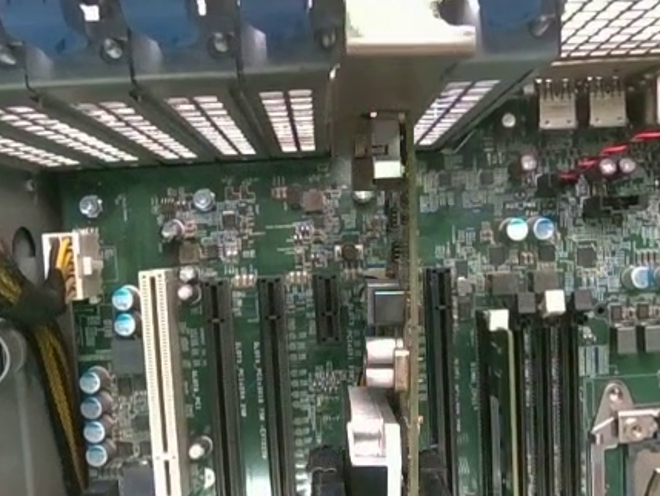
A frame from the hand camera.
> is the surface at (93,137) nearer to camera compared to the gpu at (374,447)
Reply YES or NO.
NO.
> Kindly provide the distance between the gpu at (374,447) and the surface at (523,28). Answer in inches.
Approx. 3.6 in.
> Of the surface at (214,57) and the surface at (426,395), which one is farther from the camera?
The surface at (426,395).
